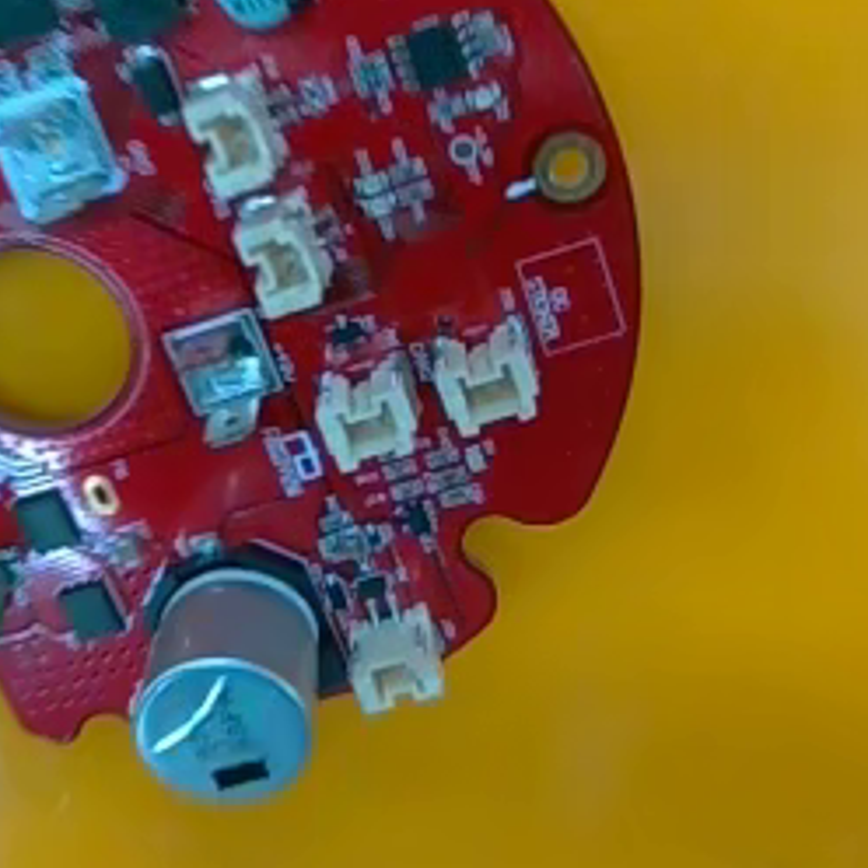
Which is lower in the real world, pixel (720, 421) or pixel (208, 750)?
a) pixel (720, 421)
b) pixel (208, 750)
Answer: a
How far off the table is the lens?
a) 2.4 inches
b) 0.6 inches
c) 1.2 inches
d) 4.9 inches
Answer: d
